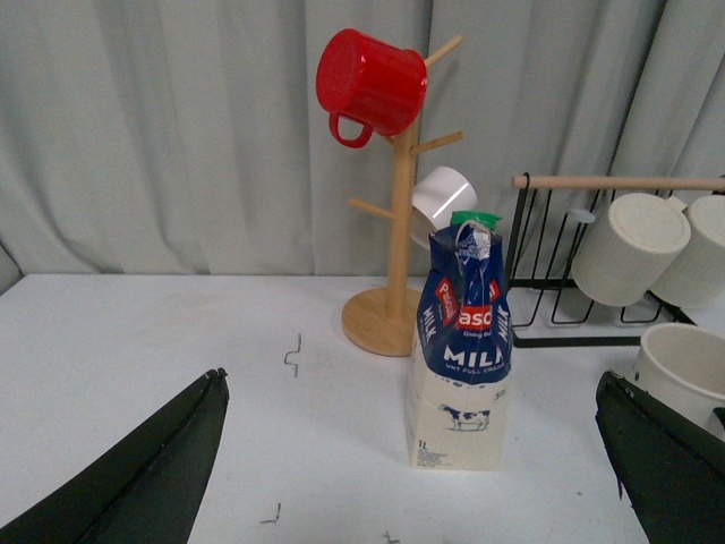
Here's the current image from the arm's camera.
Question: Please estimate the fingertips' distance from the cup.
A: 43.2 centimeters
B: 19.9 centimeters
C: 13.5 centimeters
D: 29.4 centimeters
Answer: A

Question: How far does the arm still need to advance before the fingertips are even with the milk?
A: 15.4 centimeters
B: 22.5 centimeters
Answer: A

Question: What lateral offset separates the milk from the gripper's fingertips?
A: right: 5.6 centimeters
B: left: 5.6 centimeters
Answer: A

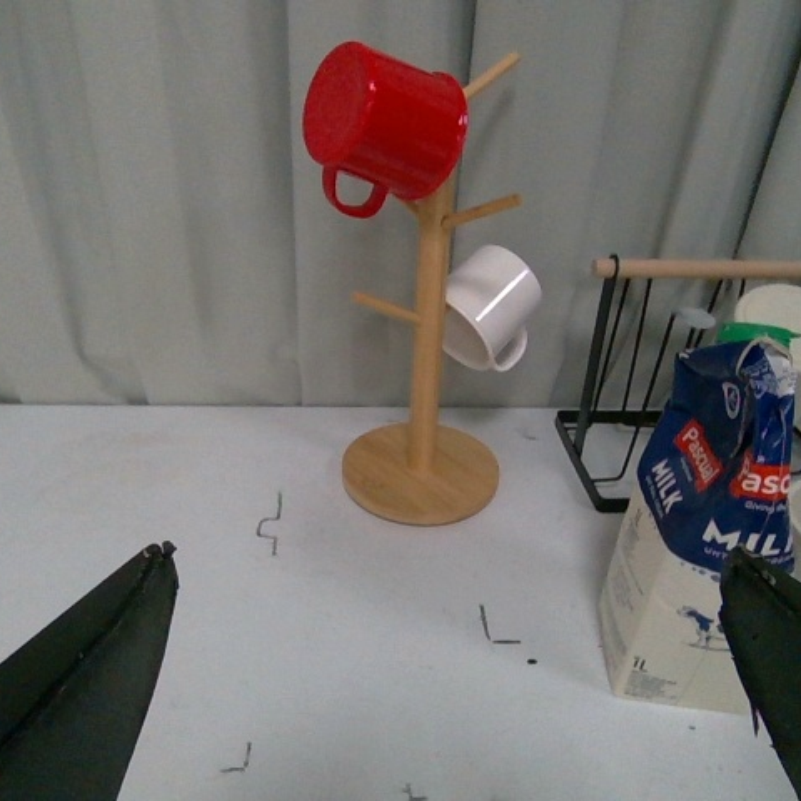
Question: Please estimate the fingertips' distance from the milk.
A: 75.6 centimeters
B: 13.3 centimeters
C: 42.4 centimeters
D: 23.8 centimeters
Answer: D

